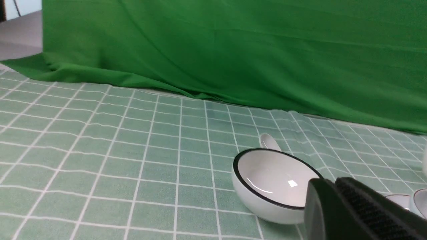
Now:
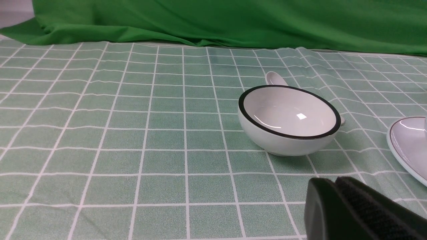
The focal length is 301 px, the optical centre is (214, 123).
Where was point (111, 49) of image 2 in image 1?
[113, 93]
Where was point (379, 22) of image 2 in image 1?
[367, 97]
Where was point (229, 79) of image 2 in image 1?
[224, 135]
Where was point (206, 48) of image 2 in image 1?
[204, 102]
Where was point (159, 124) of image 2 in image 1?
[152, 175]
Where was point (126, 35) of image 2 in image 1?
[128, 81]
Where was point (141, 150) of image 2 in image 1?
[131, 202]
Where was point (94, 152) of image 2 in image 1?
[85, 198]
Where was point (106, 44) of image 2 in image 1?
[109, 87]
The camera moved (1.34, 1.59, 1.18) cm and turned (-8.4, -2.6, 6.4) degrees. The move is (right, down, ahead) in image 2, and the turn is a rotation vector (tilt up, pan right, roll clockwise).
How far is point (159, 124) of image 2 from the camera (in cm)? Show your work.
Same point in image 1: (152, 175)
Lens distortion: small
With the camera's turn undone = (152, 175) rotated by (8.4, 2.6, -6.4) degrees = (171, 136)
Shift in x = 171 - 159 = 12 px
Pixels from centre = 171 - 214 = -43 px
Depth = (focal length × move right - pixels from centre × move ahead) / shift = (301 × 1.34 - (-43) × 1.18) / 12 = (403.34 - (-50.74)) / 12 = 454.08 / 12 = 37.8 cm
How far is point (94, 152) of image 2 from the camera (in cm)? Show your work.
Same point in image 1: (85, 198)
Lens distortion: small
With the camera's turn undone = (85, 198) rotated by (8.4, 2.6, -6.4) degrees = (110, 164)
Shift in x = 110 - 94 = 16 px
Pixels from centre = 110 - 214 = -104 px
Depth = (focal length × move right - pixels from centre × move ahead) / shift = (301 × 1.34 - (-104) × 1.18) / 16 = (403.34 - (-122.72)) / 16 = 526.06 / 16 = 32.9 cm
